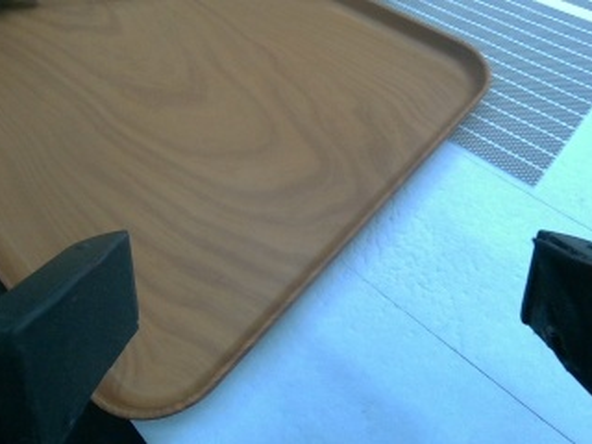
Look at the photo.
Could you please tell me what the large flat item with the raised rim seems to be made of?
Wood, or a wood-look material
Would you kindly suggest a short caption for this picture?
Gripper view of a tabletop scene
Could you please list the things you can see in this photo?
I can see a brown tray, a grey mat with white stripes, a pale surface beneath them, and two dark gripper fingers.
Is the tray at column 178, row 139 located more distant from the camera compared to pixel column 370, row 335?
Yep.
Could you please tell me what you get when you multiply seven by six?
Seven multiplied by six is forty-two.
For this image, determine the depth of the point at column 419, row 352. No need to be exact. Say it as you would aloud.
Seventeen centimetres.
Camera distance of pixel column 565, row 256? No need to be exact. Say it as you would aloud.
Eight centimetres.
